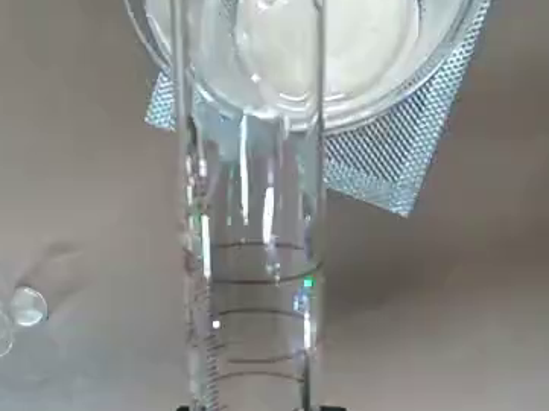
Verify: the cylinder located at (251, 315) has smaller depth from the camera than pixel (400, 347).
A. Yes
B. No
A
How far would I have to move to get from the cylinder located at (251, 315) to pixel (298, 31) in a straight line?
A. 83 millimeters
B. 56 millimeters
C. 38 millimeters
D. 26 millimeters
B
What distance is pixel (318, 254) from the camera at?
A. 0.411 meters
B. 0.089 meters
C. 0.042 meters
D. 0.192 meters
A
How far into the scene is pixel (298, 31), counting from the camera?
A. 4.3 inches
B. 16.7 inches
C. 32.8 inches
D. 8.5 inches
A
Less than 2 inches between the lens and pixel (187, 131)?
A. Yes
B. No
B
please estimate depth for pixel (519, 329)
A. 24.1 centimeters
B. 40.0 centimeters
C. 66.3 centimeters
B
